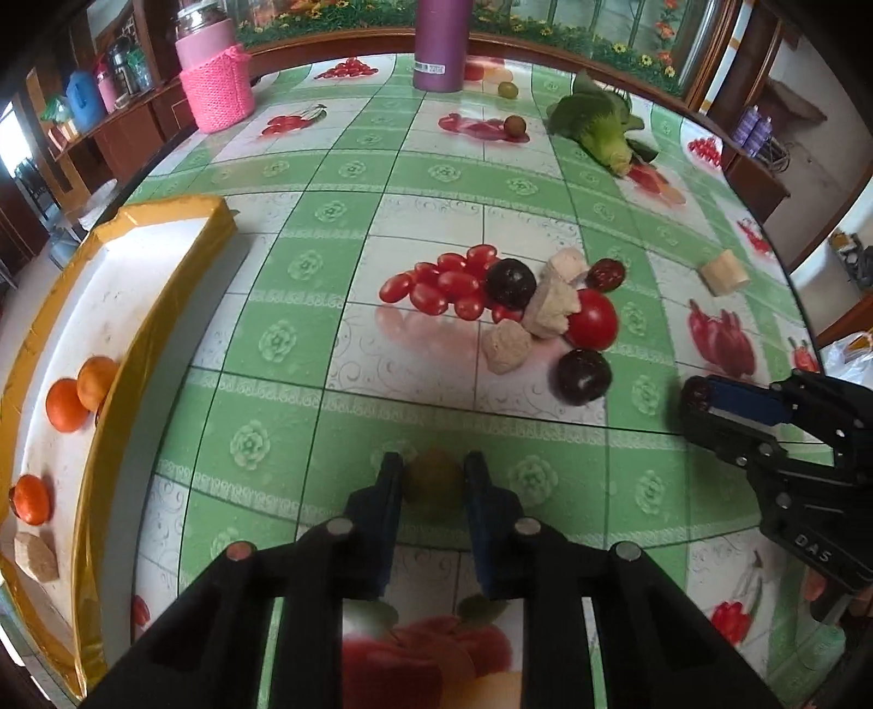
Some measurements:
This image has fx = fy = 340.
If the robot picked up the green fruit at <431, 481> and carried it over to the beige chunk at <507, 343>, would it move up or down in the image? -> Up
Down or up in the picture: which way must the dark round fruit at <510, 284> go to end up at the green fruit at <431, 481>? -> Down
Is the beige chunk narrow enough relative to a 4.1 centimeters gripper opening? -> Yep
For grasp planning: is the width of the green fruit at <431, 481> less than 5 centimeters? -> Yep
